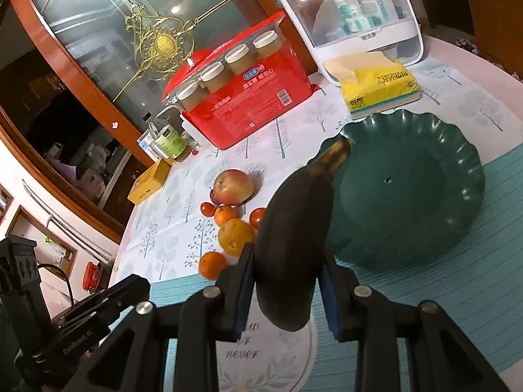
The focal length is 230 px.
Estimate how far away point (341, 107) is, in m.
0.432
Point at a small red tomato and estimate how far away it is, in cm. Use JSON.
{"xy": [207, 209], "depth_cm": 41.5}
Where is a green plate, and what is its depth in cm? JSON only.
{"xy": [410, 185], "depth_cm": 25.0}
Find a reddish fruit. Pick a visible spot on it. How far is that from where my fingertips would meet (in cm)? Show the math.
Where the fingertips would meet: pixel (287, 251), depth: about 12.9 cm
Reddish fruit: pixel (234, 187), depth: about 36.5 cm
Forward = object depth - fingertip depth = 36.5 - 12.9 = 23.6 cm
Right of the fingertips: about -8.5 cm
Down from the fingertips: about -4.0 cm
Total distance = sqrt(forward^2 + right^2 + down^2) = sqrt(23.6^2 + (-8.5)^2 + (-4.0)^2) = 25.4 cm
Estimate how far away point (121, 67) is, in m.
0.540
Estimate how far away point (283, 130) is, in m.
0.483
